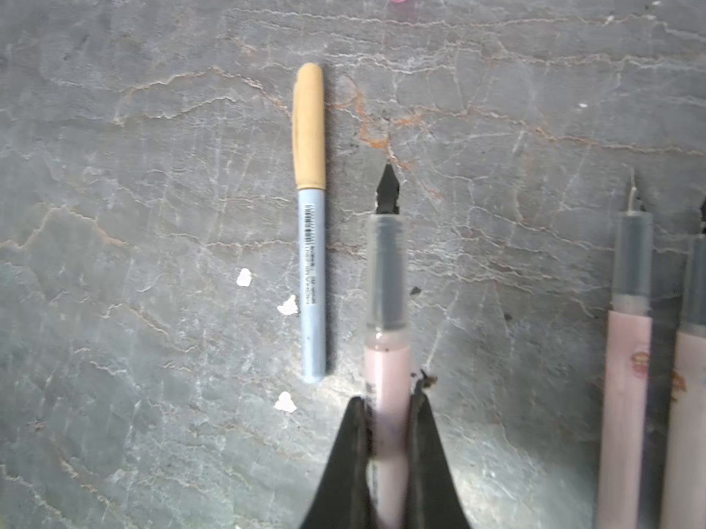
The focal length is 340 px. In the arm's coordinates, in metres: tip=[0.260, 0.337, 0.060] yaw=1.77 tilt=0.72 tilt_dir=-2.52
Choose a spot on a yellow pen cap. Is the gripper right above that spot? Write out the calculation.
Yellow pen cap: at (308, 90)
Spot straight below the gripper: (423, 381)
Offset right in the image ≈ -0.053 m
Offset up in the image ≈ 0.123 m
Image right, in the arm's axes = (cos(yaw), sin(yaw)) = (cos(1.77), sin(1.77)) = (-0.198, 0.980)
Image up, in the arm's axes = (-sin(yaw), cos(yaw)) = (-0.980, -0.198)
Move = offset right · image right + offset up · image up = -0.053 · (-0.198, 0.980) + 0.123 · (-0.980, -0.198) = (-0.110, -0.076) m
New position = tip + move = (0.260, 0.337) + (-0.110, -0.076) = (0.150, 0.261) m
Length of the move = √((-0.110)² + (-0.076)²) = 0.134 m
Lined up (within 0.02 m)? 0.134 ≥ 0.02, so no
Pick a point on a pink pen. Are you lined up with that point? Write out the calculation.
Pink pen: at (628, 321)
Spot straight below the gripper: (423, 381)
Offset right in the image ≈ 0.071 m
Offset up in the image ≈ 0.025 m
Image right, in the arm's axes = (cos(yaw), sin(yaw)) = (cos(1.77), sin(1.77)) = (-0.198, 0.980)
Image up, in the arm's axes = (-sin(yaw), cos(yaw)) = (-0.980, -0.198)
Move = offset right · image right + offset up · image up = 0.071 · (-0.198, 0.980) + 0.025 · (-0.980, -0.198) = (-0.039, 0.065) m
New position = tip + move = (0.260, 0.337) + (-0.039, 0.065) = (0.221, 0.402) m
Length of the move = √((-0.039)² + 0.065²) = 0.076 m
Lined up (within 0.02 m)? 0.076 ≥ 0.02, so no
